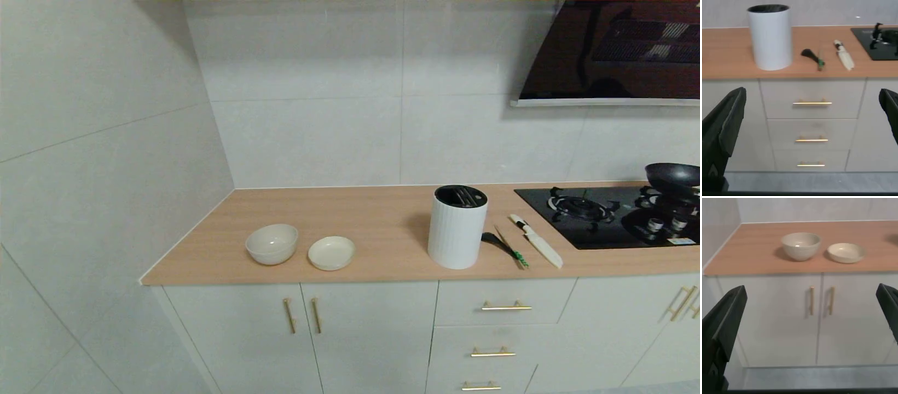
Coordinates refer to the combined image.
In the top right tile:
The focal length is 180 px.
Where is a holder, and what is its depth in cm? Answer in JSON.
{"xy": [770, 37], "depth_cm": 53.7}
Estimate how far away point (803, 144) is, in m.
0.83
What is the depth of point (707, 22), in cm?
102.2
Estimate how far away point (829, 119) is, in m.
0.74
